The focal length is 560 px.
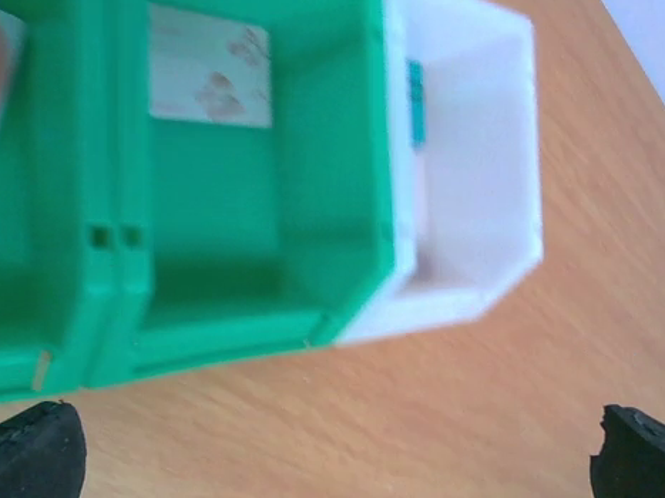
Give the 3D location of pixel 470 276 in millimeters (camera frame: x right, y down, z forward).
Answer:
(87, 17, 353)

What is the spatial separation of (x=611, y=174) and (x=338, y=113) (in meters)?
0.401

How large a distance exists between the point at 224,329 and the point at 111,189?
0.084m

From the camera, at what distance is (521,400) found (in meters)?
0.444

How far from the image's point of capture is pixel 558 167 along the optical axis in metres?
0.489

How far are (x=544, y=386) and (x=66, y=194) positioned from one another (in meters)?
0.410

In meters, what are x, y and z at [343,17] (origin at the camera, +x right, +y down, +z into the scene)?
(0.005, -0.107, 0.255)

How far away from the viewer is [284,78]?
0.965 feet

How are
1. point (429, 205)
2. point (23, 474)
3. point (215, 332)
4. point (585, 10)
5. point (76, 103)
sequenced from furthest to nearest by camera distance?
point (585, 10)
point (429, 205)
point (215, 332)
point (76, 103)
point (23, 474)

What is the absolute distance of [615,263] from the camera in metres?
0.551

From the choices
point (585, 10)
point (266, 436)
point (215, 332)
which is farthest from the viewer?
point (585, 10)

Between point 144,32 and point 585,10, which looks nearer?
point 144,32

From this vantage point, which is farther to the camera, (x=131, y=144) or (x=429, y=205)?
(x=429, y=205)

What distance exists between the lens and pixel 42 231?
212mm

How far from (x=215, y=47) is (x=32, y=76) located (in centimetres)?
8.7

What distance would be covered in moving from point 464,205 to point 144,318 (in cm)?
21.4

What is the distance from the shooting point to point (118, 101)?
17.2 centimetres

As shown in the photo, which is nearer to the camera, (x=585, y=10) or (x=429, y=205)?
(x=429, y=205)

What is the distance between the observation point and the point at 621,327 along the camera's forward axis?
555mm

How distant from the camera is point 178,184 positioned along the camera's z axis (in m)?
0.265

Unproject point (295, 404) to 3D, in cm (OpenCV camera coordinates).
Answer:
(-2.0, 8.6, 30.9)

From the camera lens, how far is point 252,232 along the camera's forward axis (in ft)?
0.951

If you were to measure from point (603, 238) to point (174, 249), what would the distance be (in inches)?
17.04
